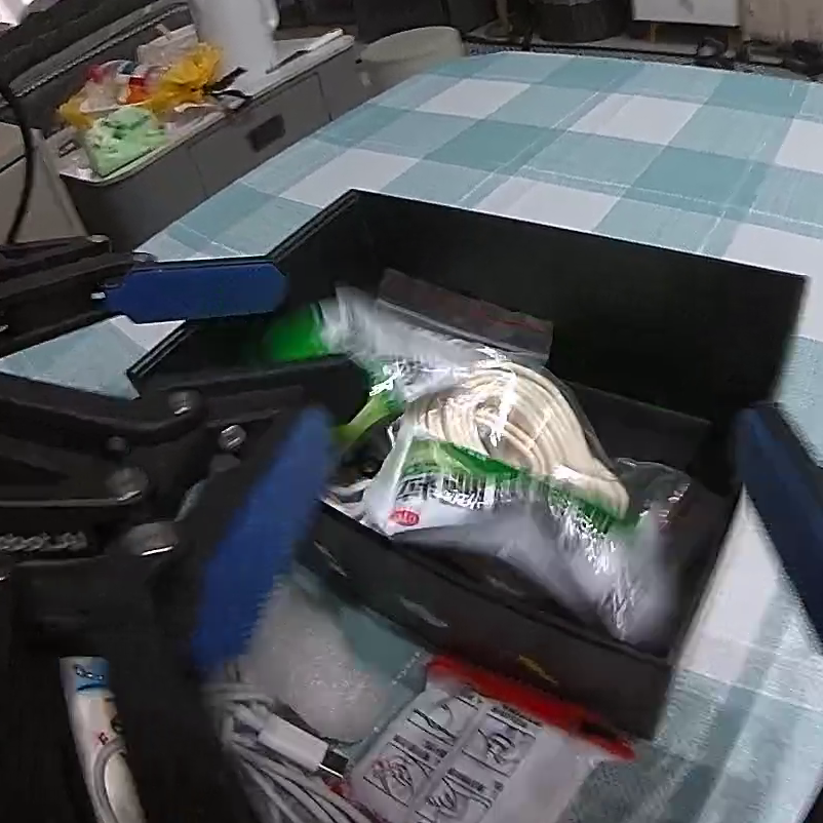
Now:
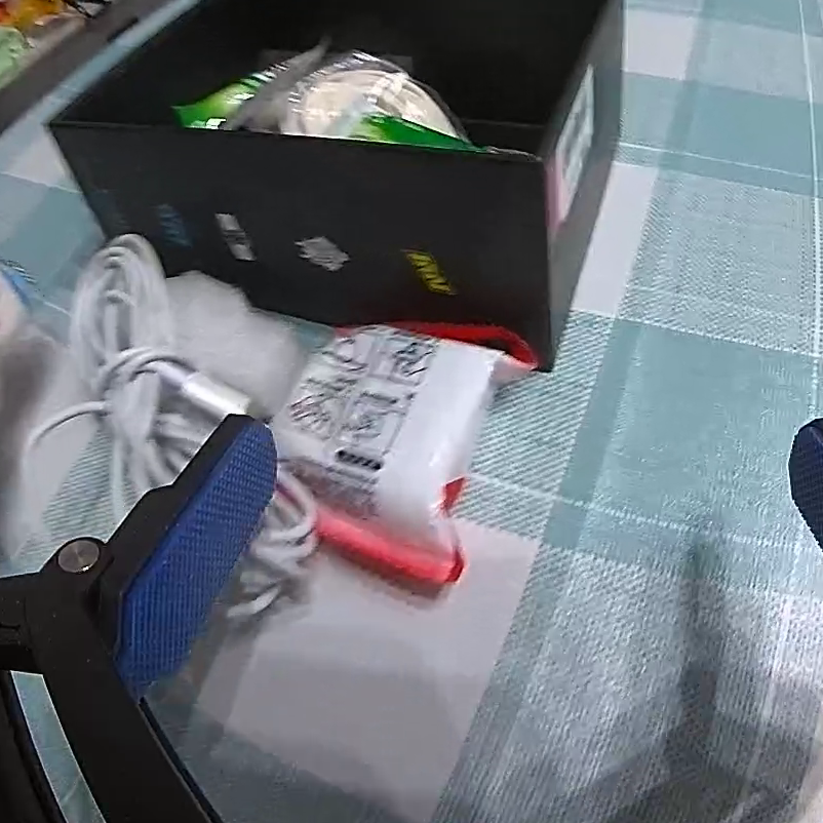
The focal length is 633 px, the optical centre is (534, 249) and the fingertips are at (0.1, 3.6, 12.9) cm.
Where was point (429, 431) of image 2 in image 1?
out of view
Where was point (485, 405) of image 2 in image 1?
[575, 795]
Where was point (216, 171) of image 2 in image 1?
[312, 517]
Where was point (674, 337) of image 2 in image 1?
[792, 711]
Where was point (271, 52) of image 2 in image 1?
[395, 274]
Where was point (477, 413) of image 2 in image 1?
[564, 807]
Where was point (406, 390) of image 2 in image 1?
[495, 779]
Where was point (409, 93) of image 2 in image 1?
[540, 402]
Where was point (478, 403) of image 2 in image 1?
[566, 804]
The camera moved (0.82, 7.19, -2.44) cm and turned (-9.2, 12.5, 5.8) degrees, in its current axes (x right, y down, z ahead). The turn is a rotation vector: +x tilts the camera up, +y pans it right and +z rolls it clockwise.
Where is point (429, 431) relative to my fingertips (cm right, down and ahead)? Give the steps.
Same point in image 1: out of view, so can't triangulate
Estimated depth: about 13.8 cm
Right of the camera: about -2.4 cm
Down from the camera: about 4.1 cm
From the fingertips = (right, down, depth) - fingertips = (-2.4, 4.1, 13.8) - (0.1, 3.6, 12.9) = (-2.5, 0.5, 0.9) cm
Would closing now pinch that exact spot? maybe
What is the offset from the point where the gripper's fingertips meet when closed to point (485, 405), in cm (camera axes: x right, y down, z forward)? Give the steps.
Same point in image 1: (575, 795)
Lens distortion: too large to triangulate
Estimated depth: about 15.2 cm
Right of the camera = (x - centre x) * depth / focal length = (485 - 534) * 15.2 / 633 = -1.2 cm
Down from the camera = (y - centre y) * depth / focal length = (405 - 249) * 15.2 / 633 = 3.7 cm
From the fingertips = (right, down, depth) - fingertips = (-1.2, 3.7, 15.2) - (0.1, 3.6, 12.9) = (-1.3, 0.1, 2.3) cm
Would closing now pinch that exact spot? no
